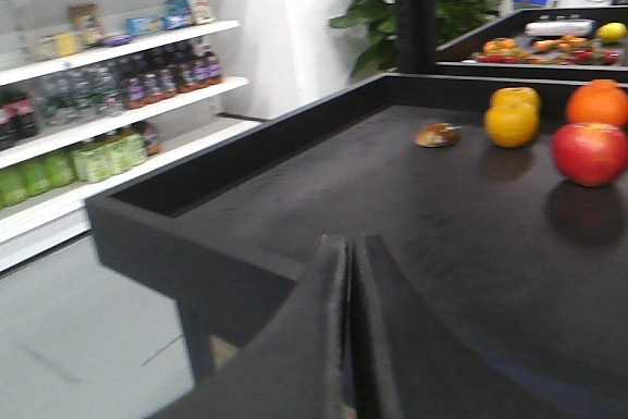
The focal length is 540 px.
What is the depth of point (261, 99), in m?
3.070
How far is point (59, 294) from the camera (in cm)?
190.1
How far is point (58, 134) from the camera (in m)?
2.291
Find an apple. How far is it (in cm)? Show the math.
Pixel: (591, 152)
Endpoints: (591, 123), (591, 185)
Apparent span = 185 - 123 = 62 px
Real span ≈ 8.4 cm
Depth = focal length * real span / apparent span = 540 * 8.4 / 62 = 73.2 cm
